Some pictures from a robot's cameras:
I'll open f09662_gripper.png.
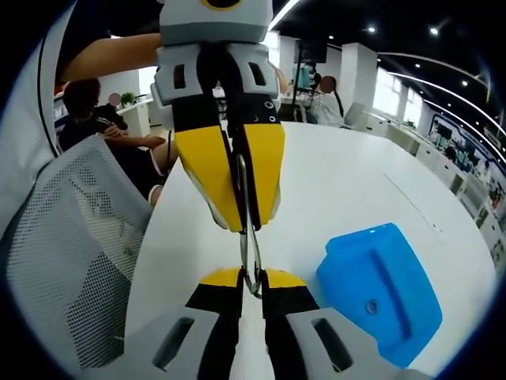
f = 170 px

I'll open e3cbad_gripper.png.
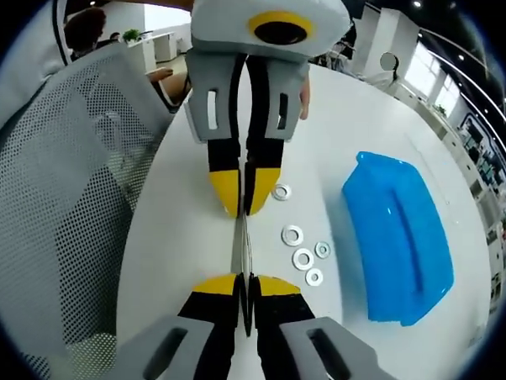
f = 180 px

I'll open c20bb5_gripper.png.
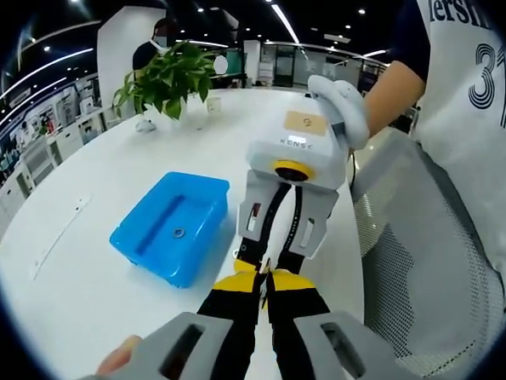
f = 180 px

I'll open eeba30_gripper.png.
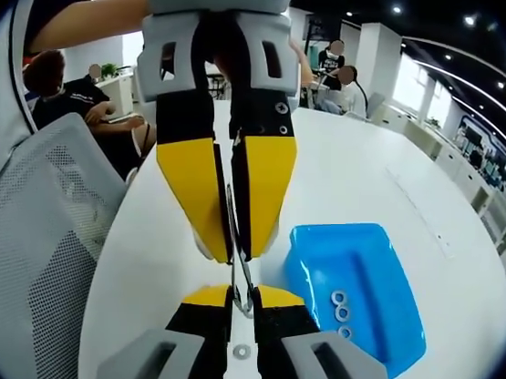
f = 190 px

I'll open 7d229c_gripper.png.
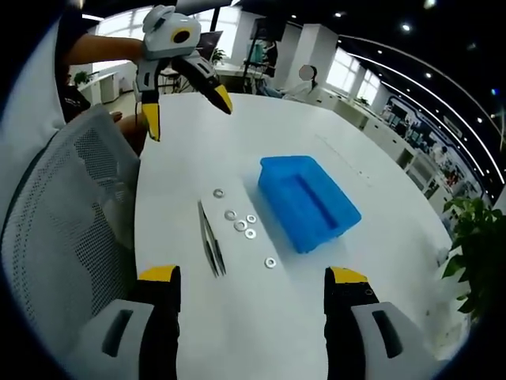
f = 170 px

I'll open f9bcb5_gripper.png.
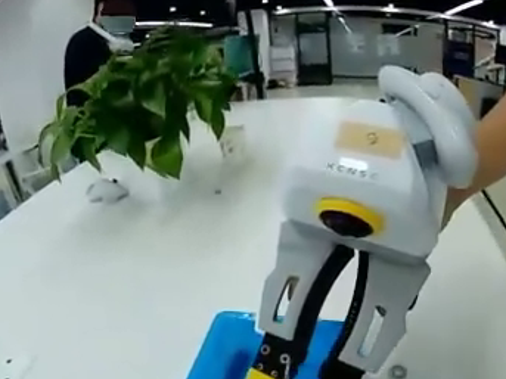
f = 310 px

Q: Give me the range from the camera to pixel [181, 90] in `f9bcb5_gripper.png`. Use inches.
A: That's 19.8 inches.
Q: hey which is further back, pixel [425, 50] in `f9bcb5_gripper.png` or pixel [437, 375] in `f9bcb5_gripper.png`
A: Pixel [425, 50] in `f9bcb5_gripper.png` sits farther back.
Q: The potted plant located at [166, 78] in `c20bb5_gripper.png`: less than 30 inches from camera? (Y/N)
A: Y
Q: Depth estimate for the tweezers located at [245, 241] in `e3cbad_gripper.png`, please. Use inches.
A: The tweezers located at [245, 241] in `e3cbad_gripper.png` sits about 5.5 inches away.
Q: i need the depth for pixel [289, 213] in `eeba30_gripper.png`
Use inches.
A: The depth is 10.5 inches.
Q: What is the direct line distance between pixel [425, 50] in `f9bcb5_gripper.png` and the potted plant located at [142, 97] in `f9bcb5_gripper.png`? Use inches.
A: Estimated: 251.8 inches.
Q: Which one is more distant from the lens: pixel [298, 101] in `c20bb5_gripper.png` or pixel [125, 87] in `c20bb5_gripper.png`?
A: Pixel [125, 87] in `c20bb5_gripper.png` is deeper.
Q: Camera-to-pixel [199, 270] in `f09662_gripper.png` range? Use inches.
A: Approximately 6.6 inches.
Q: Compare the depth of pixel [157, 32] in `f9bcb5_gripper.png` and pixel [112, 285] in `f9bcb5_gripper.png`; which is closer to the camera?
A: That would be pixel [112, 285] in `f9bcb5_gripper.png`.
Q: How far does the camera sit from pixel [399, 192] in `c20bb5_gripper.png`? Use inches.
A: Approximately 9.3 inches.
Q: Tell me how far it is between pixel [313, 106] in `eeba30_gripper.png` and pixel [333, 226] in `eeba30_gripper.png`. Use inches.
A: Around 89.8 inches, point to point.
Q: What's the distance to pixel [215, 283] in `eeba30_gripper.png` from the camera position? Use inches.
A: I'd say 6.9 inches.
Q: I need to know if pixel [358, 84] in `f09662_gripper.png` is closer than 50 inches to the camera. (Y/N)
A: N
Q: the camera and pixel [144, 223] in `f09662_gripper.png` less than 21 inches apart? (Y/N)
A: Y
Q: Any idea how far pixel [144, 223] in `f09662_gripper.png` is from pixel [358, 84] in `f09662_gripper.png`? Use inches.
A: approx 179.5 inches
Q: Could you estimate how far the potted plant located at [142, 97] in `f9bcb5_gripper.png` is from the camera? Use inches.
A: I'd say 17.8 inches.
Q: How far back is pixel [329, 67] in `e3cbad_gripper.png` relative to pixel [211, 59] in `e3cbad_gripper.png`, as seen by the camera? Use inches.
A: Roughly 62.9 inches.
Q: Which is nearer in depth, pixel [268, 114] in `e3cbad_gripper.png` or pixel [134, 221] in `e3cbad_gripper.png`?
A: Going with pixel [268, 114] in `e3cbad_gripper.png`.
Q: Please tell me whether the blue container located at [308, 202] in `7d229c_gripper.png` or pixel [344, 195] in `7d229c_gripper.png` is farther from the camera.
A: That's the blue container located at [308, 202] in `7d229c_gripper.png`.
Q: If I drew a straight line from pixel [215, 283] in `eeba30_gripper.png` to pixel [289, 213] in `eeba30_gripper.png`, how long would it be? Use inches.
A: 5.5 inches
